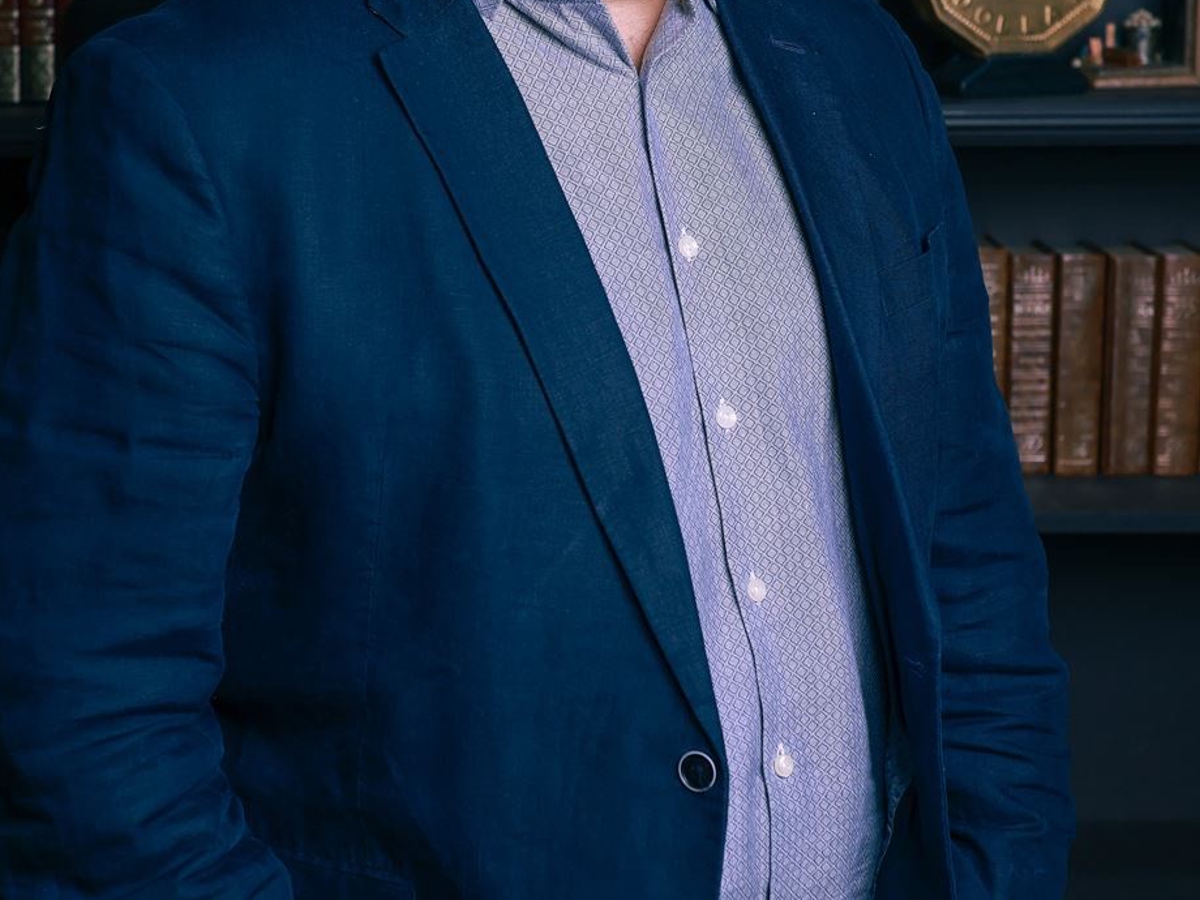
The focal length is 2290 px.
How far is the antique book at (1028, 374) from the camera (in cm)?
243.9
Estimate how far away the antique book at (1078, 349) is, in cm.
244.3
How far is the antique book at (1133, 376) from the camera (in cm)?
244.1
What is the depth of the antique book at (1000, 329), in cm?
242.2
